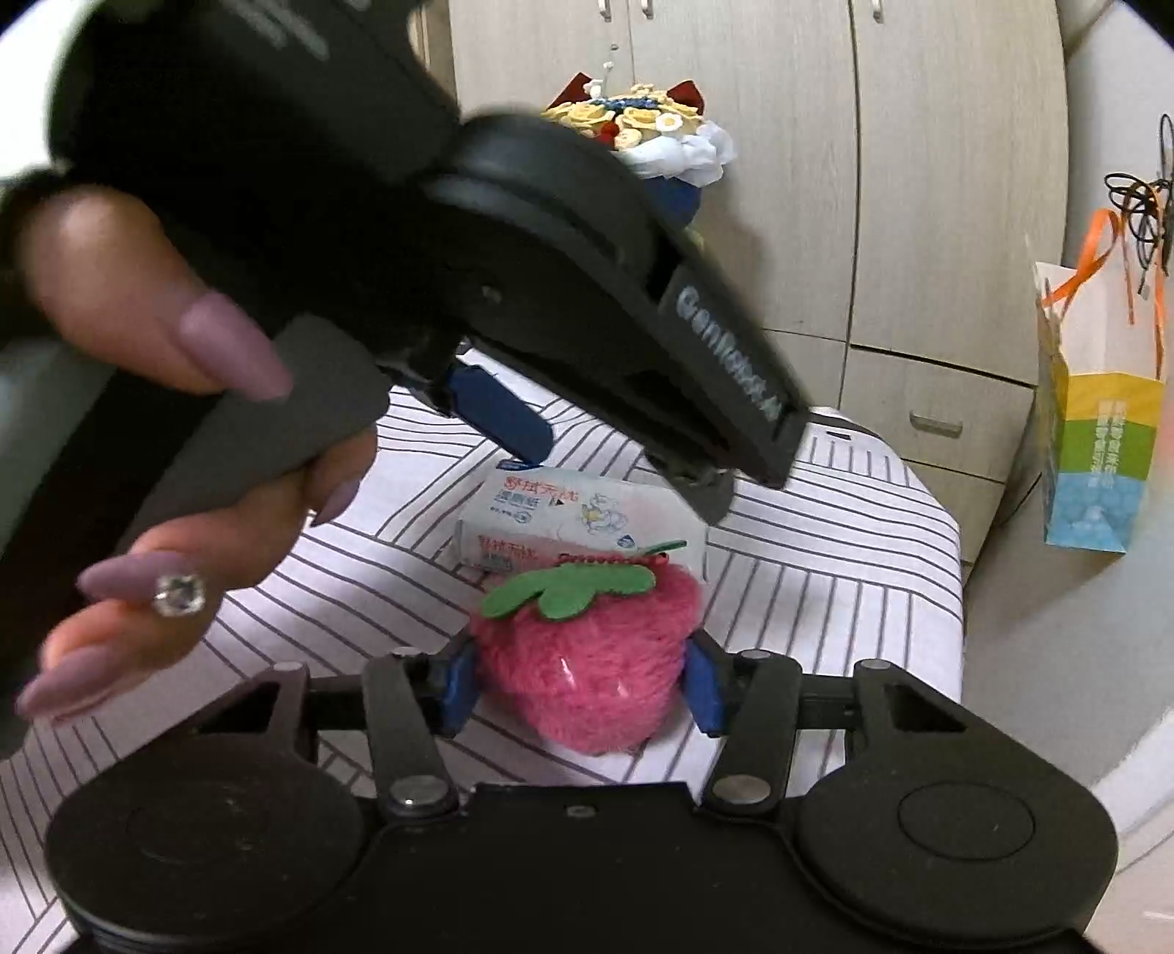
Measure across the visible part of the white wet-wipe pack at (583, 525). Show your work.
Physical size ≈ 8.4 cm
Endpoints: (459, 514), (705, 537)
Apparent size = √((705 − 459)² + (537 − 514)²) = 247 px
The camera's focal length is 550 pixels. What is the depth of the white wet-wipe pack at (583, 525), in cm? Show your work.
Depth = focal length × physical size ÷ apparent size = 550 × 8.4 ÷ 247 = 18.7 cm
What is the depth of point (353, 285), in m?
0.081
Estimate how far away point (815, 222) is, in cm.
69.2
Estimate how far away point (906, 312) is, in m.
0.701
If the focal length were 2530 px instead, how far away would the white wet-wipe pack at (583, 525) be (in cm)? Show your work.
Depth = focal length × physical size ÷ apparent size = 2530 × 8.4 ÷ 247 = 86.0 cm
